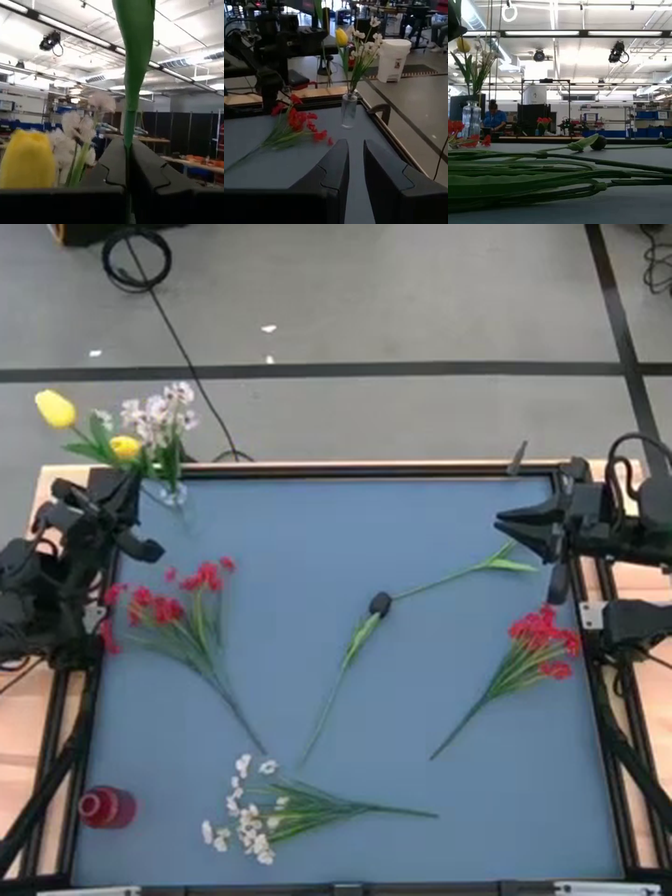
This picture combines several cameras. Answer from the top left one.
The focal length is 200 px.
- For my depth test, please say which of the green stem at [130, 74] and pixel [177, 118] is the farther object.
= pixel [177, 118]
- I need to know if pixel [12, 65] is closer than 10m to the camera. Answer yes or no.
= yes
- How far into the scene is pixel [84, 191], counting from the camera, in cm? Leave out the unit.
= 3.5
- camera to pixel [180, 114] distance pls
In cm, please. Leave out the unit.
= 505.5
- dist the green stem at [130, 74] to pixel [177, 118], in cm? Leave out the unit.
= 524.7
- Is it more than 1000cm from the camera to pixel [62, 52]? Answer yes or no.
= no
